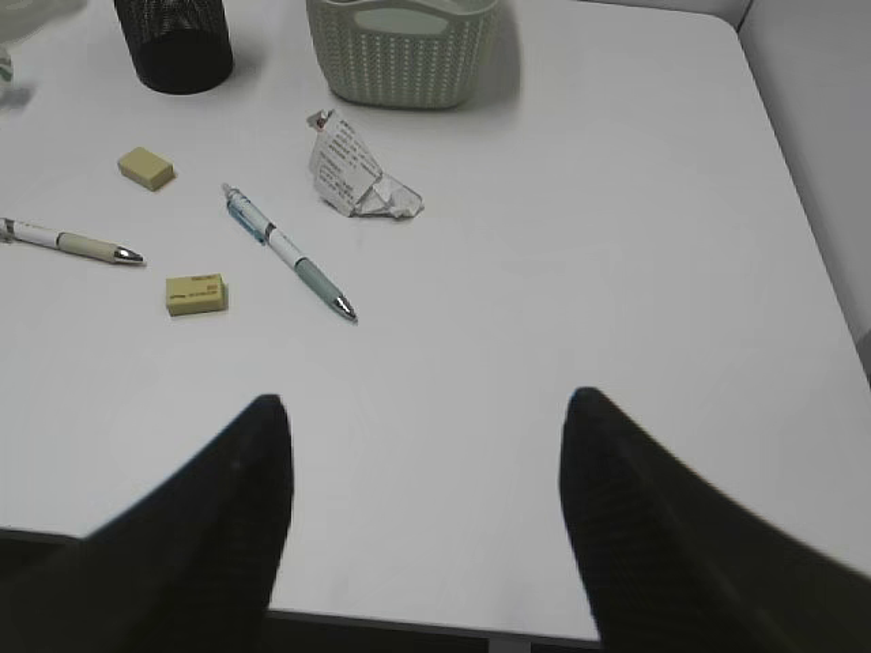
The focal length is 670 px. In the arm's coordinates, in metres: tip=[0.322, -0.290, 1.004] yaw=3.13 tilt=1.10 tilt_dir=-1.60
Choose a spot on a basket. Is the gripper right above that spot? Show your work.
Basket: at (403, 48)
Going straight down, the gripper lands: below the image
Error right in the image ≈ -0.006 m
Error up in the image ≈ 0.387 m
Image right, in the arm's axes = (cos(yaw), sin(yaw)) = (cos(3.13), sin(3.13)) = (-1.000, 0.012)
Image up, in the arm's axes = (-sin(yaw), cos(yaw)) = (-0.012, -1.000)
Move = error right × image right + error up × image up = -0.006 × (-1.000, 0.012) + 0.387 × (-0.012, -1.000) = (0.001, -0.387) m
New position = tip + move = (0.322, -0.290) + (0.001, -0.387) = (0.323, -0.677) m
Distance to move = √(0.001² + (-0.387)²) = 0.387 m
Lined up (within 0.02 m)? 0.387 ≥ 0.02, so no
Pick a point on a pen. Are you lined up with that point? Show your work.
Pen: at (289, 252)
Going straight down, the gripper lands: below the image
Error right in the image ≈ -0.077 m
Error up in the image ≈ 0.236 m
Image right, in the arm's axes = (cos(yaw), sin(yaw)) = (cos(3.13), sin(3.13)) = (-1.000, 0.012)
Image up, in the arm's axes = (-sin(yaw), cos(yaw)) = (-0.012, -1.000)
Move = error right × image right + error up × image up = -0.077 × (-1.000, 0.012) + 0.236 × (-0.012, -1.000) = (0.074, -0.237) m
New position = tip + move = (0.322, -0.290) + (0.074, -0.237) = (0.396, -0.527) m
Distance to move = √(0.074² + (-0.237)²) = 0.248 m
Lined up (within 0.02 m)? 0.248 ≥ 0.02, so no
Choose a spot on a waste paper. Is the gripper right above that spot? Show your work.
Waste paper: at (355, 177)
Going straight down, the gripper lands: below the image
Error right in the image ≈ -0.036 m
Error up in the image ≈ 0.292 m
Image right, in the arm's axes = (cos(yaw), sin(yaw)) = (cos(3.13), sin(3.13)) = (-1.000, 0.012)
Image up, in the arm's axes = (-sin(yaw), cos(yaw)) = (-0.012, -1.000)
Move = error right × image right + error up × image up = -0.036 × (-1.000, 0.012) + 0.292 × (-0.012, -1.000) = (0.032, -0.292) m
New position = tip + move = (0.322, -0.290) + (0.032, -0.292) = (0.354, -0.582) m
Distance to move = √(0.032² + (-0.292)²) = 0.294 m
Lined up (within 0.02 m)? 0.294 ≥ 0.02, so no
